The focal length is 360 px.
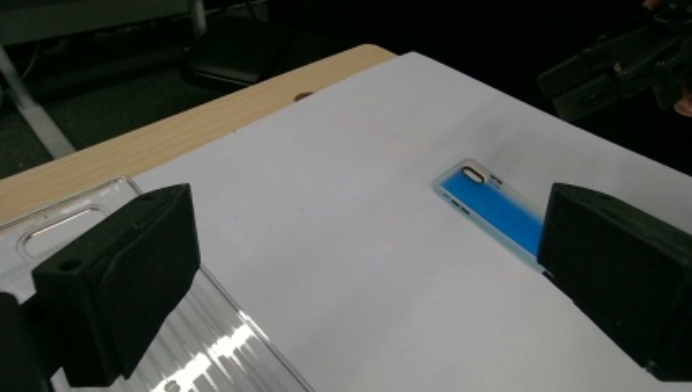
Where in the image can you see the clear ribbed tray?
(203,343)

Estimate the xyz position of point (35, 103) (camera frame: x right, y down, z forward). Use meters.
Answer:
(-1.150, -0.343, 1.302)

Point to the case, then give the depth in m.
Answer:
[493, 209], 0.388 m

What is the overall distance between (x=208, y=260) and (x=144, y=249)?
0.821ft

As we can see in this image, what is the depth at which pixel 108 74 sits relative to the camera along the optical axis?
1582 millimetres

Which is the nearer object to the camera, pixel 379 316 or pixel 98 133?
pixel 379 316

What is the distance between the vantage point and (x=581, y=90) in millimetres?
285

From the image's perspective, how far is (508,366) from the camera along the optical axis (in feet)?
0.890

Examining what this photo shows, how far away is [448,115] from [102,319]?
510 mm

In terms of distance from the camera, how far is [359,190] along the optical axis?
38.3cm

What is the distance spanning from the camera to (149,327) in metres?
0.070

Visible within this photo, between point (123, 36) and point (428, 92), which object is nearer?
point (428, 92)

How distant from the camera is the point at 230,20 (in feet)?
3.734

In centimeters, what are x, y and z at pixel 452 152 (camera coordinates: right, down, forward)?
(13.7, -5.6, 45.2)

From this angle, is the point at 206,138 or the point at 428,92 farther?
the point at 428,92

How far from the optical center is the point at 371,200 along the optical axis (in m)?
0.376

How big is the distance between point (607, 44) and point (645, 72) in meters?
0.064

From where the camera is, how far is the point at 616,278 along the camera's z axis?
0.071 meters

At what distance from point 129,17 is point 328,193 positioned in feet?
5.057
